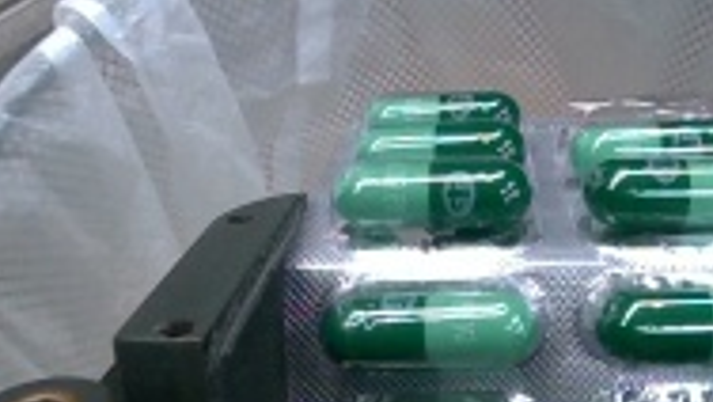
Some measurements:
In the real scene, the surface at (104, 54) and the blister pack at (559, 365) are separated by 157 millimetres, point to point.
In the real scene, the surface at (267, 36) and the surface at (172, 134) are separated by 41 millimetres, point to point.
In the real scene, the surface at (214, 153) and the surface at (293, 164) are separated by 45 millimetres, point to point.
In the real scene, the surface at (483, 58) and the surface at (115, 5) are separated by 115 millimetres, point to point.
Of the blister pack at (559, 365) and the surface at (115, 5), the more remote from the camera is the surface at (115, 5).
Of the surface at (104, 54) and the surface at (483, 58), the one nearer the lens is the surface at (104, 54).
